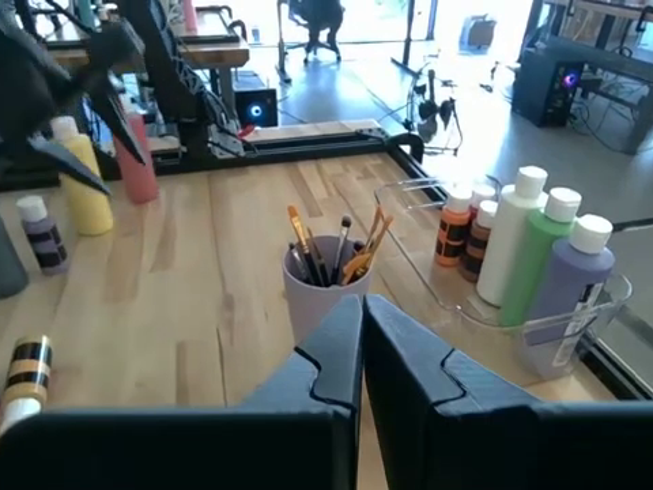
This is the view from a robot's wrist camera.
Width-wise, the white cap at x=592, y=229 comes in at 2.6 cm.
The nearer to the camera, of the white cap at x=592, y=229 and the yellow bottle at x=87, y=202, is the white cap.
